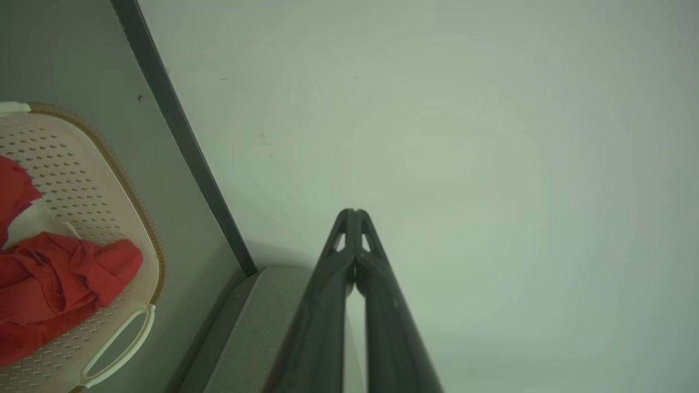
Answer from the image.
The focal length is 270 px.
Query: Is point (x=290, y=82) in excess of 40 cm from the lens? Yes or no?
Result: yes
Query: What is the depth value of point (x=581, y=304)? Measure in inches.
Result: roughly 26.0 in
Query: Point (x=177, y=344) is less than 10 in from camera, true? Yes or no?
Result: no
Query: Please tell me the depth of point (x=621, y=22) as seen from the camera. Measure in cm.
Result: roughly 35.9 cm
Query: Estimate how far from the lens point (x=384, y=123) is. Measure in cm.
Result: roughly 51.3 cm
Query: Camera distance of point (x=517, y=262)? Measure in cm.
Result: roughly 61.6 cm
